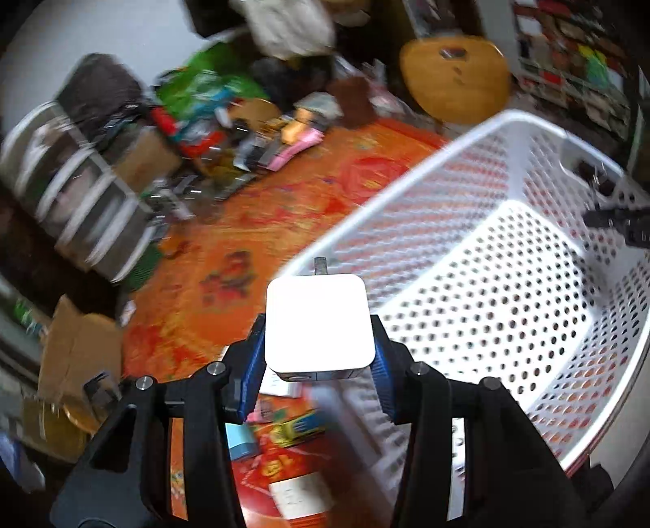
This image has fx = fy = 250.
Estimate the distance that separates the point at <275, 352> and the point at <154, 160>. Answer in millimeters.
1016
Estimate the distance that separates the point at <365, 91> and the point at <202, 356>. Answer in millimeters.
618
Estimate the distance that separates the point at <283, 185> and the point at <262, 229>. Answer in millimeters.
116
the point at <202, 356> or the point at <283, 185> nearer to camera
point at <202, 356>
